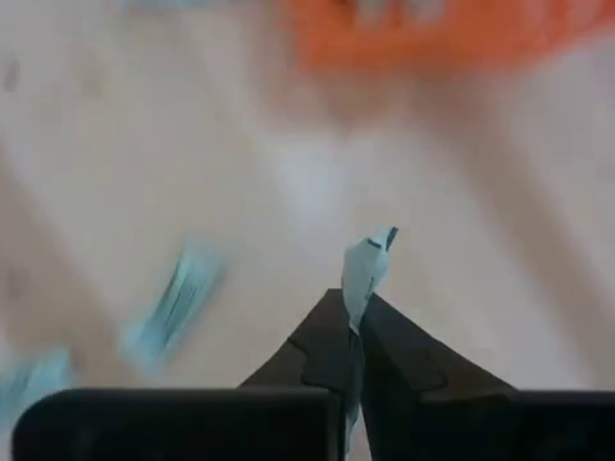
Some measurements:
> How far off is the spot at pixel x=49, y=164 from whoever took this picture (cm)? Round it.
19
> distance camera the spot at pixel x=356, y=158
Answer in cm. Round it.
21
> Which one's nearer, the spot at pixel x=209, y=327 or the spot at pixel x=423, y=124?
spot at pixel x=209, y=327
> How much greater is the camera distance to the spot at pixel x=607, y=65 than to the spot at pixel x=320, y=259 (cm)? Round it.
4
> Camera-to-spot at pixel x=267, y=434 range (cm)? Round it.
4
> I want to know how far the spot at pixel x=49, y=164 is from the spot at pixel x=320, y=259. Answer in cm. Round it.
13
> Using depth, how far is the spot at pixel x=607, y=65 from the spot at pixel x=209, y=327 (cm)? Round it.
27
